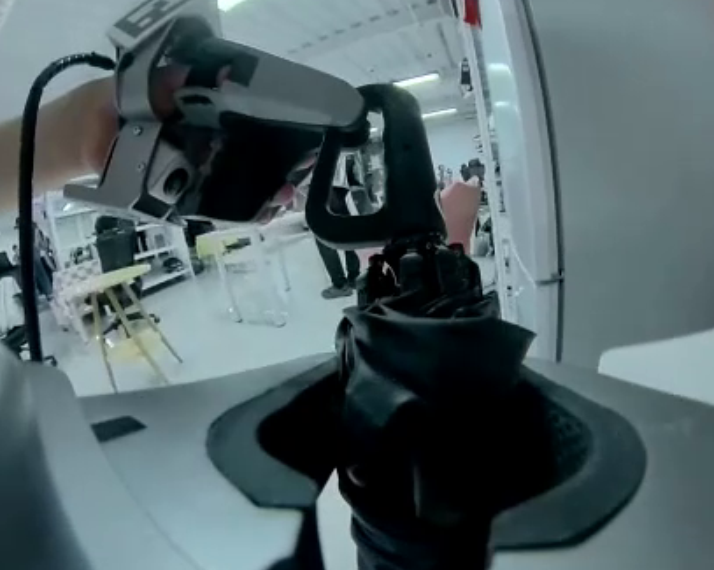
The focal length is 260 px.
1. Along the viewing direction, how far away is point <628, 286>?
0.35 m
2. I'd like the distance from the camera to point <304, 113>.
0.12 m
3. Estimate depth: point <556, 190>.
0.35 m
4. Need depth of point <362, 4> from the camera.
1.83 m
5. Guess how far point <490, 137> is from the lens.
0.78 m
